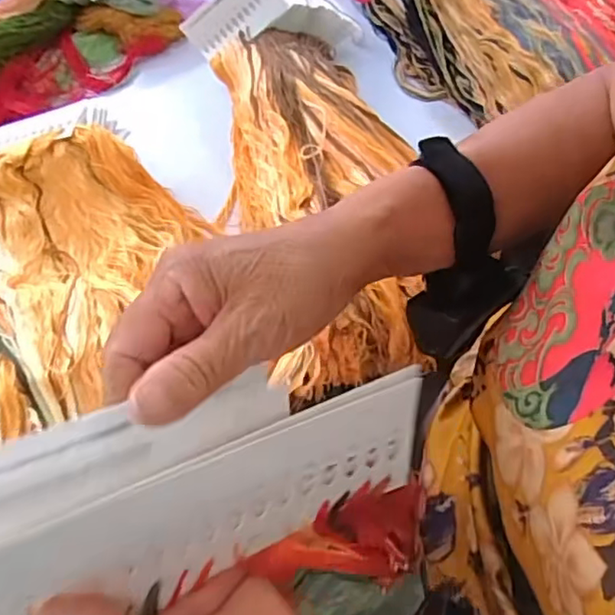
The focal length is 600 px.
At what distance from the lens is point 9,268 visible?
2.254ft

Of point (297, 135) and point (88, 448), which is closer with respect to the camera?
point (88, 448)

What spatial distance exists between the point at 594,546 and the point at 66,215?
667mm

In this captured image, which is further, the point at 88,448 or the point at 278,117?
the point at 278,117

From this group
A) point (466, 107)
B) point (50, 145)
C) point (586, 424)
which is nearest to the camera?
point (586, 424)

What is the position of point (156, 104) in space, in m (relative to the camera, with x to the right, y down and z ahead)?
(-0.233, -0.327, 0.954)

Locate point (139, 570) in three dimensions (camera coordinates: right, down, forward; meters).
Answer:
(-0.064, 0.101, 0.272)

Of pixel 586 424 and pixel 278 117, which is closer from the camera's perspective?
pixel 586 424

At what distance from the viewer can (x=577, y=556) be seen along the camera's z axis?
199mm

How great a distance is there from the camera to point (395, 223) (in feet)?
0.899

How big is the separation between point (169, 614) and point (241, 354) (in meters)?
0.115

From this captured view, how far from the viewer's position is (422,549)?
0.374 m

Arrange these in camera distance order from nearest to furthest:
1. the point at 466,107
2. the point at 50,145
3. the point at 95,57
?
the point at 50,145
the point at 466,107
the point at 95,57

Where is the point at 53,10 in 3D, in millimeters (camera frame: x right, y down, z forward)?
(-386, -465, 935)

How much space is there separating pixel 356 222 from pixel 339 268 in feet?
0.075

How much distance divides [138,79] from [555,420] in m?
0.902

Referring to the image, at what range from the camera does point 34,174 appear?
72.2cm

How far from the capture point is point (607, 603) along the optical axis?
18.8cm

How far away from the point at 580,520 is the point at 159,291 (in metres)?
0.175

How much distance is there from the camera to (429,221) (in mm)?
283

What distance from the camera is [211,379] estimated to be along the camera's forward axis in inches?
9.62

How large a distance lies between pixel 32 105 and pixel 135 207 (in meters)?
0.348

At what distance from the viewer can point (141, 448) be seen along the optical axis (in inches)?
9.87
